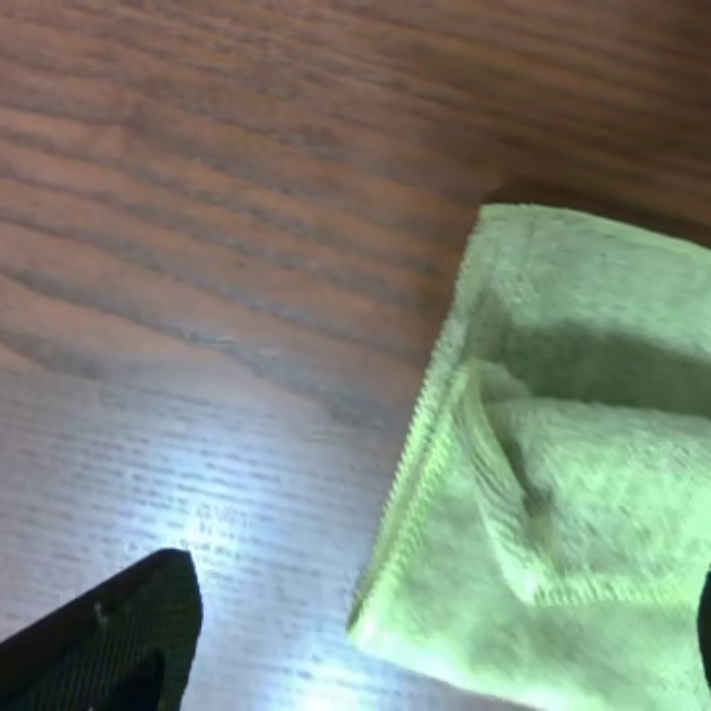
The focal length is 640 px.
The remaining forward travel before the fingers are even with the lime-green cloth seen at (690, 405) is 9.0 centimeters.
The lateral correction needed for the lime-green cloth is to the right.
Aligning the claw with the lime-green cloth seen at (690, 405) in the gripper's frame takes 7.3 centimeters right and 2.2 centimeters down.
